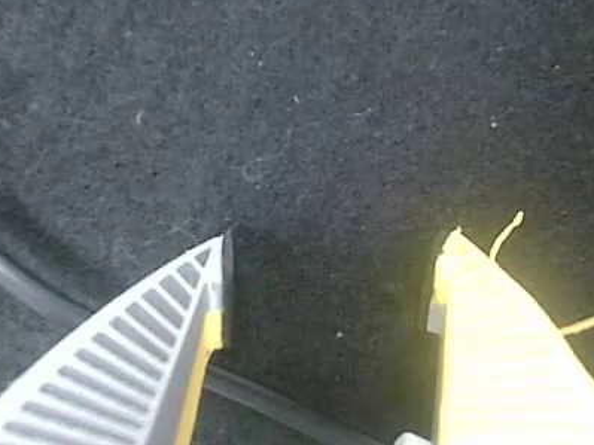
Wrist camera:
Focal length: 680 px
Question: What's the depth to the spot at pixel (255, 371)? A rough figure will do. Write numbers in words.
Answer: Fourteen centimetres.

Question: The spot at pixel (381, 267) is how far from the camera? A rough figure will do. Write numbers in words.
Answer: Fourteen centimetres.

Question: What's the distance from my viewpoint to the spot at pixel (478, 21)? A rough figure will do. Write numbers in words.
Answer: Thirteen centimetres.

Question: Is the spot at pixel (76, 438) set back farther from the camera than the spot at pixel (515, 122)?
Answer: No.

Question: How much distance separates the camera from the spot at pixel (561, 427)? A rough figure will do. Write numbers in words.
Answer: Eight centimetres.

